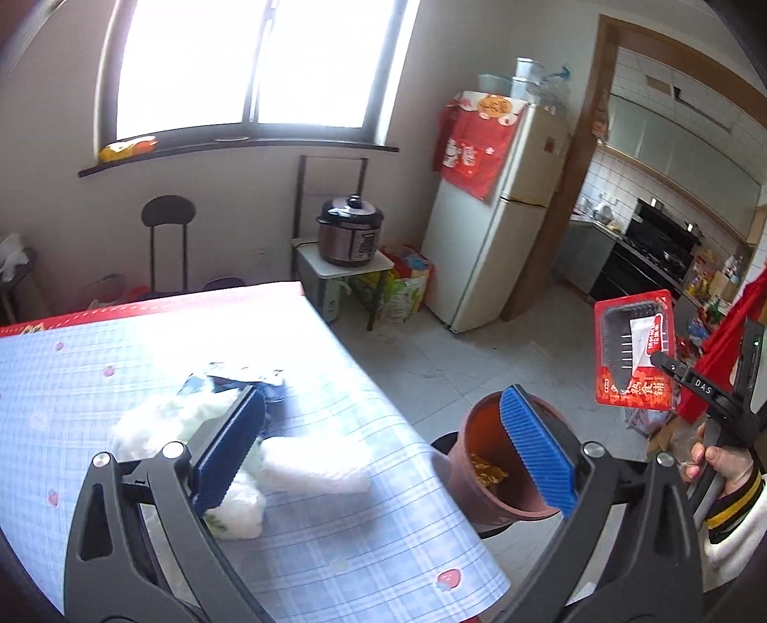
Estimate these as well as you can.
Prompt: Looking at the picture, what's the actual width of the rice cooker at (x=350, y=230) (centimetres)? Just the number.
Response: 26.9

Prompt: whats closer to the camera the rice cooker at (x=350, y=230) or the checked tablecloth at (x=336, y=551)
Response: checked tablecloth

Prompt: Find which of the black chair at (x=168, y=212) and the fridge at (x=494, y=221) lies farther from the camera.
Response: fridge

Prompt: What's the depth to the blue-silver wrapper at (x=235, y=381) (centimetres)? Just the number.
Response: 32.9

